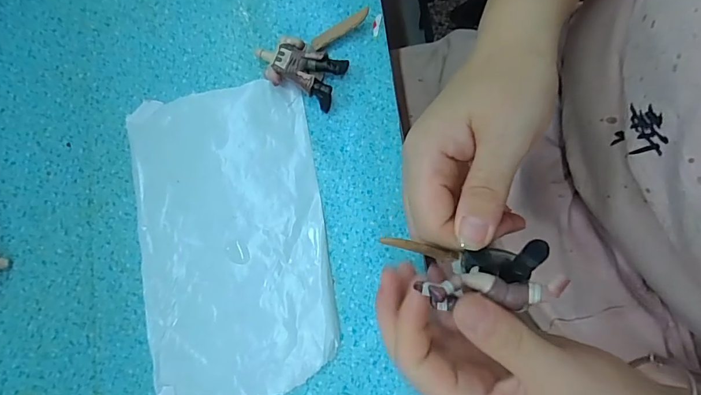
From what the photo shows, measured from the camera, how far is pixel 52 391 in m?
0.261

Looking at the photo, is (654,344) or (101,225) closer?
(101,225)

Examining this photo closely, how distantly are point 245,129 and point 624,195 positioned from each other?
0.250 m

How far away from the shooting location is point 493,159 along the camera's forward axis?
190mm

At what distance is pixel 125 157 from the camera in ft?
0.917

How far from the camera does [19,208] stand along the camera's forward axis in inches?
10.77

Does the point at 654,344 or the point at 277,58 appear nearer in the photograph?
the point at 277,58

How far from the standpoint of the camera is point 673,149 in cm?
21.5

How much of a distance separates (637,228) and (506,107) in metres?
0.156

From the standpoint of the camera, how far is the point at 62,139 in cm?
27.9

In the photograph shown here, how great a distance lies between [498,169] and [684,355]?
241 mm

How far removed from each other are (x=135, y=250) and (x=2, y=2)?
0.205m

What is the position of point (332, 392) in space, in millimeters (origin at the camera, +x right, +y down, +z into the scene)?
(-11, 118, 264)

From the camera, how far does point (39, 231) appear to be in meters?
0.273

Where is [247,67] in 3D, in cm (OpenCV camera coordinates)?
(-7.2, -9.0, 28.9)

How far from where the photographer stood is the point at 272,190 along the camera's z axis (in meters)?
0.279

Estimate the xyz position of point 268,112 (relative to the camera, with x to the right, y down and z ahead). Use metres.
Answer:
(-0.056, -0.058, 0.285)

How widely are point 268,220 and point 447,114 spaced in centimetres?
13.8

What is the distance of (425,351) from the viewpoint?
0.206 meters

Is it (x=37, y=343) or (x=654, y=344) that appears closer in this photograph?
(x=37, y=343)

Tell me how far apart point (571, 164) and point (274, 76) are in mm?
214
